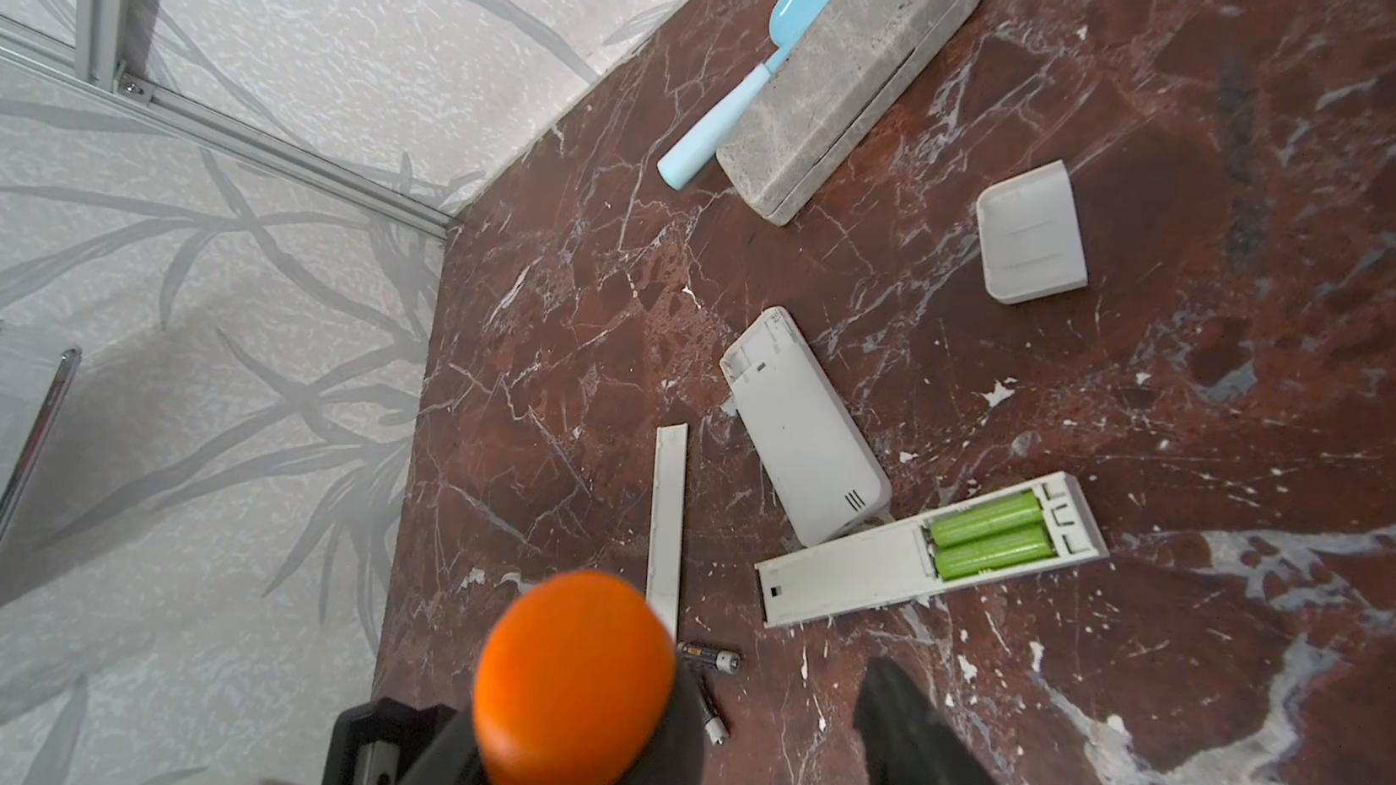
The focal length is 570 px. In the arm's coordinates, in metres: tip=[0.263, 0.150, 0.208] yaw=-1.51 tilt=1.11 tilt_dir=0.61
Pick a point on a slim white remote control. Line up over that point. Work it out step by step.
Slim white remote control: pixel (841, 574)
Where the gripper would land: (1050, 640)
Error right in the picture ≈ -0.075 m
Error up in the picture ≈ 0.026 m
Picture right, in the arm's axes = (cos(yaw), sin(yaw)) = (cos(-1.51), sin(-1.51)) = (0.061, -0.998)
Picture up, in the arm's axes = (-sin(yaw), cos(yaw)) = (0.998, 0.061)
Move = error right × picture right + error up × picture up = -0.075 × (0.061, -0.998) + 0.026 × (0.998, 0.061) = (0.021, 0.076) m
Target = tip + move = (0.263, 0.150) + (0.021, 0.076) = (0.284, 0.226) m
Length of the move = √(0.021² + 0.076²) = 0.079 m
Lined up before moving (within 0.02 m)? 0.079 ≥ 0.02, so no
